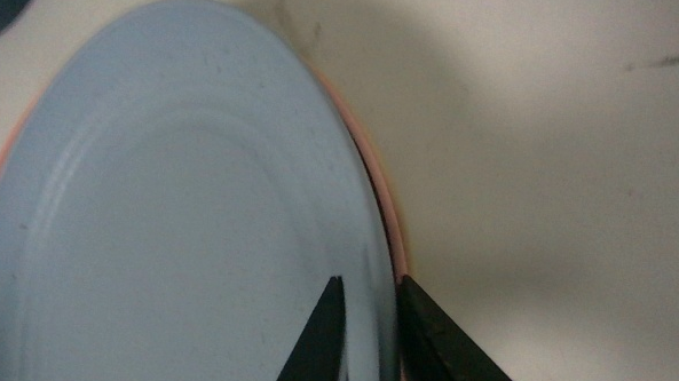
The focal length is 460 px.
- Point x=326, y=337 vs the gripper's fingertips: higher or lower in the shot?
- lower
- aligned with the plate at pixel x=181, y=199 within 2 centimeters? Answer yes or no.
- no
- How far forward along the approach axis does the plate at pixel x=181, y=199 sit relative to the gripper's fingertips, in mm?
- 65 millimeters
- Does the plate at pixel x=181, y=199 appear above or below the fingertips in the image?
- above
